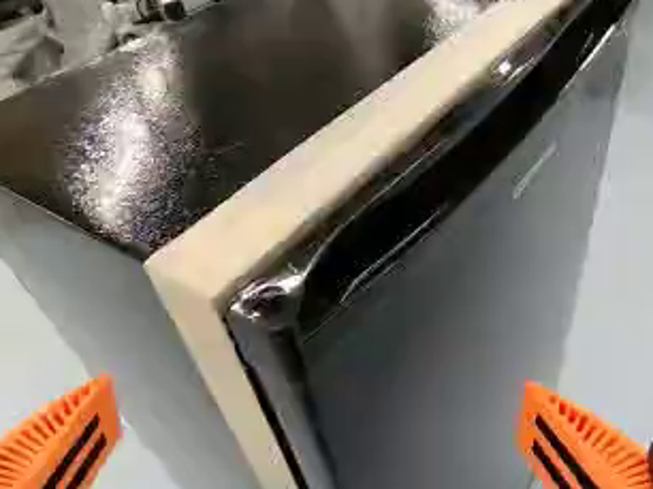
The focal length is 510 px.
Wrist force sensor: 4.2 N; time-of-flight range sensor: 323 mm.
1. How much farther than the mini fridge at column 210, row 99 is point column 508, row 451 from the camera? Give it in m. Leave out the unit.
0.237
2. What's the camera's distance to the door at column 474, row 321? Give it in m. Leave out the unit.
0.351
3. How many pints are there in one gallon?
8 pints
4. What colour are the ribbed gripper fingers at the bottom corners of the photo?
They are orange with black stripes.
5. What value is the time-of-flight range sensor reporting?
323 mm
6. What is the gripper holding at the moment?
Nothing.
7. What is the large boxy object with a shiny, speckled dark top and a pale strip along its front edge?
It looks like a mini fridge.
